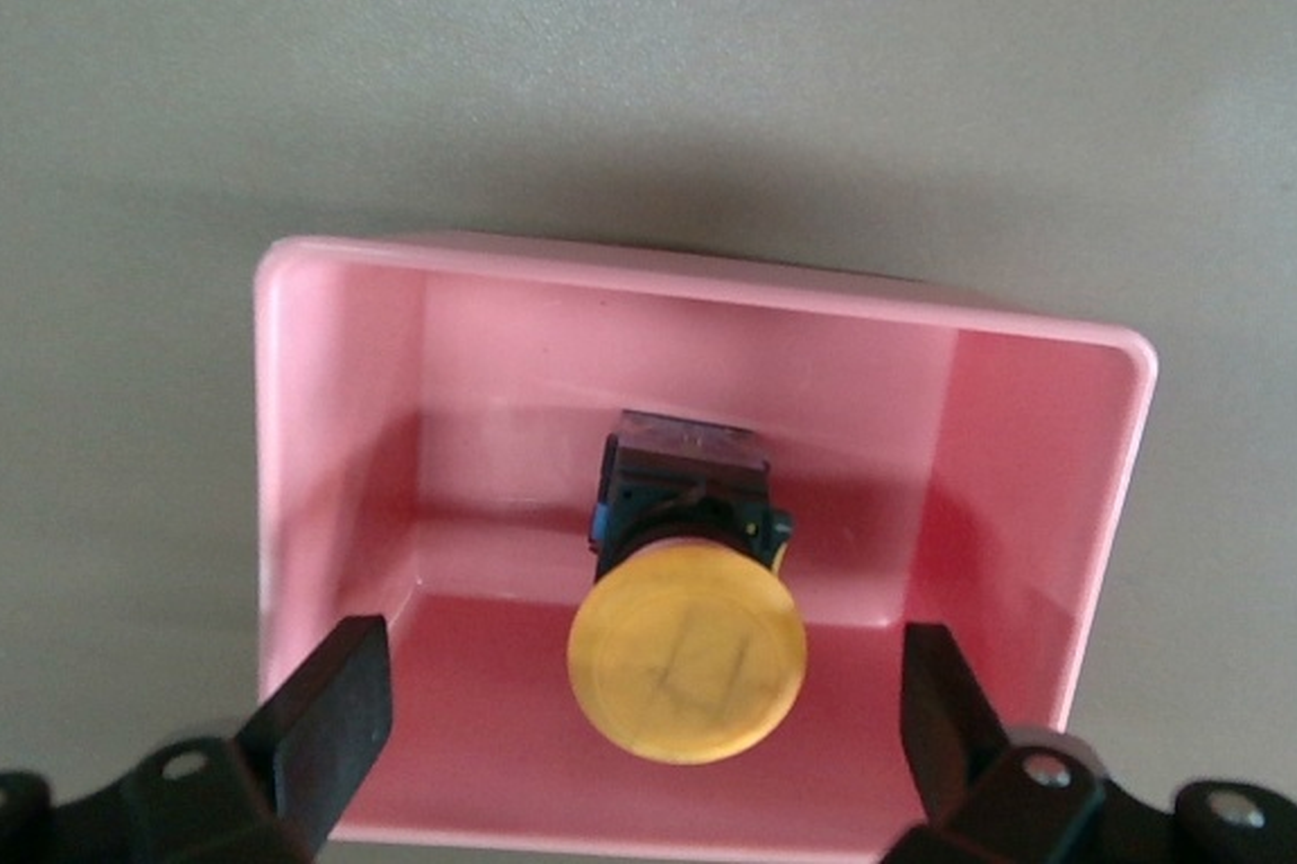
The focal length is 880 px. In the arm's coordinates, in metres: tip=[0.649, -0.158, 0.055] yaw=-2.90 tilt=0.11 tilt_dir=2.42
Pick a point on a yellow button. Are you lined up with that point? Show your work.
Yellow button: pixel (686, 662)
Spot straight below the gripper: (654, 643)
Offset right in the picture ≈ 0.005 m
Offset up in the picture ≈ 0.012 m (as if seen from straight overhead; perspective puts the point's pixel below the landing spot)
Picture right, in the arm's axes = (cos(yaw), sin(yaw)) = (cos(-2.90), sin(-2.90)) = (-0.971, -0.239)
Picture up, in the arm's axes = (-sin(yaw), cos(yaw)) = (0.239, -0.971)
Move = offset right × picture right + offset up × picture up = 0.005 × (-0.971, -0.239) + 0.012 × (0.239, -0.971) = (-0.002, -0.013) m
New position = tip + move = (0.649, -0.158) + (-0.002, -0.013) = (0.647, -0.171) m
Length of the move = √((-0.002)² + (-0.013)²) = 0.013 m
Lined up (within 0.02 m)? 0.013 < 0.02, so yes
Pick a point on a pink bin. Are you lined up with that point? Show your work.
Pink bin: pixel (707, 289)
Spot straight below the gripper: (654, 643)
Offset right in the picture ≈ 0.010 m
Offset up in the picture ≈ 0.069 m
Picture right, in the arm's axes = (cos(yaw), sin(yaw)) = (cos(-2.90), sin(-2.90)) = (-0.971, -0.239)
Picture up, in the arm's axes = (-sin(yaw), cos(yaw)) = (0.239, -0.971)
Move = offset right × picture right + offset up × picture up = 0.010 × (-0.971, -0.239) + 0.069 × (0.239, -0.971) = (0.007, -0.069) m
New position = tip + move = (0.649, -0.158) + (0.007, -0.069) = (0.656, -0.227) m
Length of the move = √(0.007² + (-0.069)²) = 0.069 m
Lined up (within 0.02 m)? 0.069 ≥ 0.02, so no
